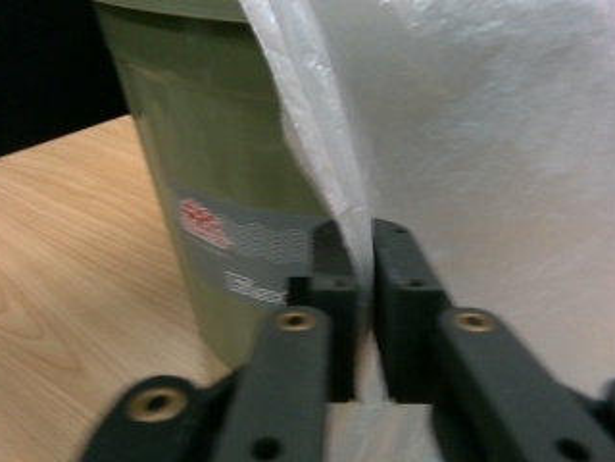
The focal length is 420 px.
The grey label @ 243,253 is at a depth of 171 mm.
The spot at 177,287 is at a depth of 296 mm.
From the lens, the spot at 120,318 is about 273 mm away.
